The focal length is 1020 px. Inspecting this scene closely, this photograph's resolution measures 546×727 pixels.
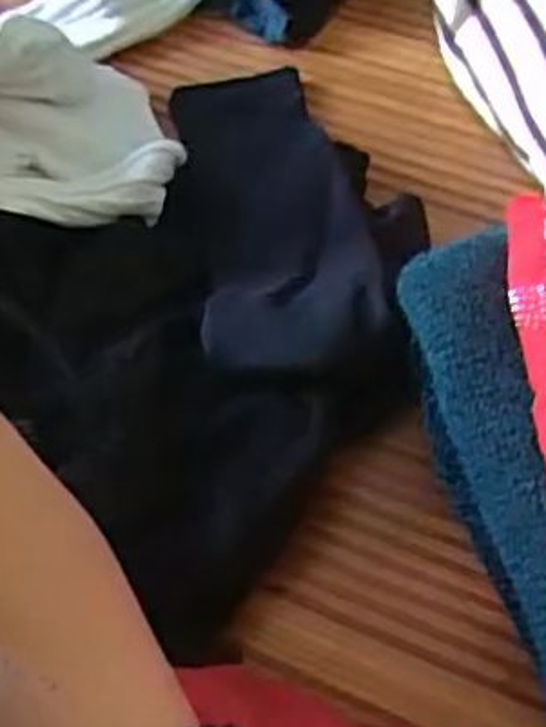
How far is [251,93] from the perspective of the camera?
2.513 ft

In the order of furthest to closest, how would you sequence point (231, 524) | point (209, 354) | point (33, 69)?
point (33, 69) > point (209, 354) > point (231, 524)

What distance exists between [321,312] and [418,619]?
17.7cm

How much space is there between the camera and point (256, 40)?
0.80m

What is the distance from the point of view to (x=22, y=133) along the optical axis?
2.256 ft

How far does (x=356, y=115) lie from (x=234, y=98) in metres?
0.09

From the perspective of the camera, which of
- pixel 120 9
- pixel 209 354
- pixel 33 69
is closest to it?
pixel 209 354

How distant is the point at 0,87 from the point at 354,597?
387 mm

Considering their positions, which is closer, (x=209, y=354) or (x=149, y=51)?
(x=209, y=354)

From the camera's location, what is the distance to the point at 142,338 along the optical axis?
0.58 meters

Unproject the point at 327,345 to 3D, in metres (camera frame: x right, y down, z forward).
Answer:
(0.031, -0.009, 0.569)

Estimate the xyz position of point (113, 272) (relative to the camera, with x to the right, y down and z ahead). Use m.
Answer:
(-0.090, -0.050, 0.607)

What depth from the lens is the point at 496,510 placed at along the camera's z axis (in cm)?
46.6

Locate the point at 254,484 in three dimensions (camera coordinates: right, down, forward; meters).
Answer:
(-0.009, 0.064, 0.533)

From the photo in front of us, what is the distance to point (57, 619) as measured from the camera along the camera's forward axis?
300 millimetres

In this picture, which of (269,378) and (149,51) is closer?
(269,378)

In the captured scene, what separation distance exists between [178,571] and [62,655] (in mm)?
226

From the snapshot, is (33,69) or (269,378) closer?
(269,378)

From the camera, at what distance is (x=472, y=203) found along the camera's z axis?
68.5cm

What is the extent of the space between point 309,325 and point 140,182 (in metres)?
0.15

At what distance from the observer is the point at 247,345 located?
573 mm

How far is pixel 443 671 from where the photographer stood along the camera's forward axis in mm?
508

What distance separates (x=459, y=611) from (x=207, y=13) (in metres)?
0.51
